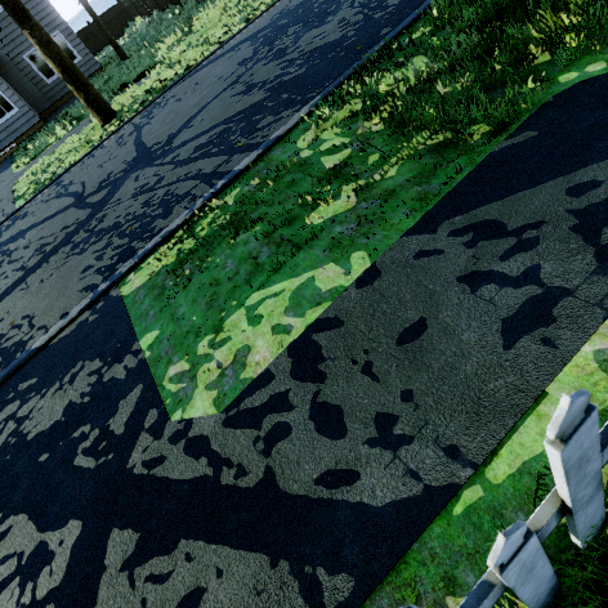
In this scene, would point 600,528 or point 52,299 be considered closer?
point 600,528

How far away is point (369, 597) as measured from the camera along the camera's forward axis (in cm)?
169

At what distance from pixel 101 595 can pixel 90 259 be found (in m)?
4.27

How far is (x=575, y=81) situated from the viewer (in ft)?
9.68

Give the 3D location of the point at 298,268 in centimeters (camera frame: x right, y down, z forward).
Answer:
(-5, -28, 310)

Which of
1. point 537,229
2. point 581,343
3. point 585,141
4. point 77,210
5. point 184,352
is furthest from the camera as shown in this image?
point 77,210

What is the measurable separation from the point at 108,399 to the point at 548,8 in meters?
4.97

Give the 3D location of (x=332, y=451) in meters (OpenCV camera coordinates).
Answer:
(0.14, 0.71, 2.09)

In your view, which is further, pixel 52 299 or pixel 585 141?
pixel 52 299

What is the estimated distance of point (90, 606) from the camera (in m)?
2.23

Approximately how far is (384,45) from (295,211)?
317 centimetres

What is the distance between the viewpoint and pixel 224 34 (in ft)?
35.4

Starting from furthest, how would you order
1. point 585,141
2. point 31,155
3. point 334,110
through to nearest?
point 31,155 → point 334,110 → point 585,141

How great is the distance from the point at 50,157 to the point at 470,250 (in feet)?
41.6

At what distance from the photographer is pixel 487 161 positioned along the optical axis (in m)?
2.85

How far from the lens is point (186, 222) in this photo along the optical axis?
4.78m

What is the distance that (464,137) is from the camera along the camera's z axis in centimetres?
313

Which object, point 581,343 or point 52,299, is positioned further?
point 52,299

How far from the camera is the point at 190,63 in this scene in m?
10.4

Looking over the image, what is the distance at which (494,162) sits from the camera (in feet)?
9.21

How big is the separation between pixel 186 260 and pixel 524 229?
3037 millimetres

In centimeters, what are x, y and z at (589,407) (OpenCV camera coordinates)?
(50, 18, 75)

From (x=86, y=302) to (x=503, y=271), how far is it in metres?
4.28
